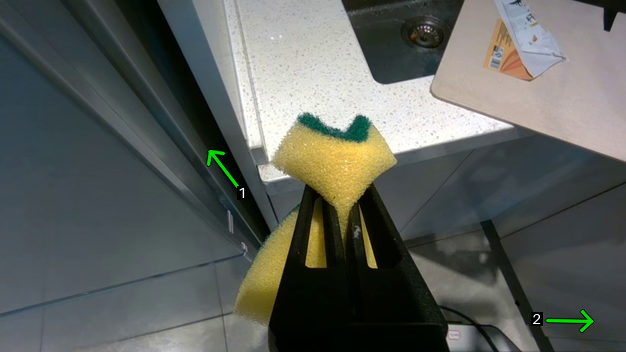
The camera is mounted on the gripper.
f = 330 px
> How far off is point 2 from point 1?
~1027mm.
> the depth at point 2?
~808mm.
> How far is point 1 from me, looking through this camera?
~300mm.
